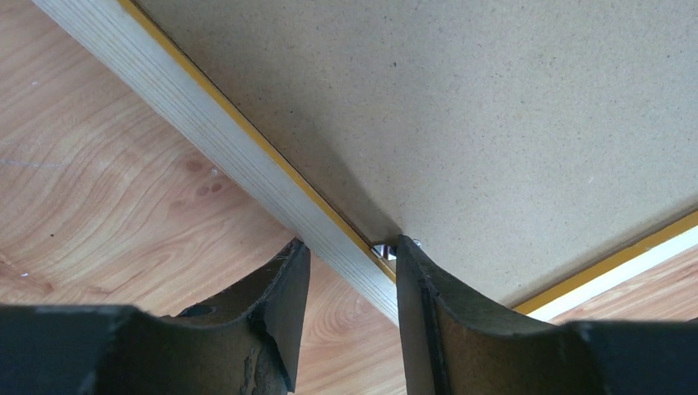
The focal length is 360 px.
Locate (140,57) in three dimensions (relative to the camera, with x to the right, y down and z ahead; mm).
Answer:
(-60, -40, 97)

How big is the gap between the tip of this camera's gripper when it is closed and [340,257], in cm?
0.8

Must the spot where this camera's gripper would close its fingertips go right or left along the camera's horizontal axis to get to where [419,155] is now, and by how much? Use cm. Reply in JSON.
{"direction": "right", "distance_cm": 2.5}

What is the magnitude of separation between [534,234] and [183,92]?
0.511 ft

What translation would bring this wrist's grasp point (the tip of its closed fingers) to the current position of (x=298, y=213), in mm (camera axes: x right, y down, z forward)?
(-20, -13, -17)

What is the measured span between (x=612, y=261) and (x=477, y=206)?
0.289ft

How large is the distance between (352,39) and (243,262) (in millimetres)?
103

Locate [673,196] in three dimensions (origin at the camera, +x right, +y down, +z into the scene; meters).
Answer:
(0.149, -0.002, 0.165)

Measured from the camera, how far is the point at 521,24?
0.367ft

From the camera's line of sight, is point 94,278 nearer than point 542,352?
No

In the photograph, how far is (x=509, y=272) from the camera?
17.8 centimetres

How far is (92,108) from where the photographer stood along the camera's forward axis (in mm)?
113

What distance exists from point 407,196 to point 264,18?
0.267ft

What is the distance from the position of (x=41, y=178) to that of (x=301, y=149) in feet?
0.299

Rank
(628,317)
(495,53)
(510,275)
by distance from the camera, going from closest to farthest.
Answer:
(495,53) < (510,275) < (628,317)

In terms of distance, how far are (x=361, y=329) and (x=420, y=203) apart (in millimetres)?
90

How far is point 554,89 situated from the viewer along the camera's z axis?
0.127 metres

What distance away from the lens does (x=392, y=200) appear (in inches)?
5.69

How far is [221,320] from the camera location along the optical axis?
66 millimetres

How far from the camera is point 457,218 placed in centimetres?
15.4

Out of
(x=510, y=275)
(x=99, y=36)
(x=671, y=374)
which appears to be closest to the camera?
(x=671, y=374)

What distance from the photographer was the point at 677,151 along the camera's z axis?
0.494 ft

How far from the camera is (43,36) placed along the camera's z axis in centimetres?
10.0

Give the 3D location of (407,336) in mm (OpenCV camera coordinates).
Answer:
(15, 41, 107)

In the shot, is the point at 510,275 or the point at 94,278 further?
the point at 510,275

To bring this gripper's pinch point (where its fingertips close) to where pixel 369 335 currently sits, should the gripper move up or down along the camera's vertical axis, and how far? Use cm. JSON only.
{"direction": "down", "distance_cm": 5.9}
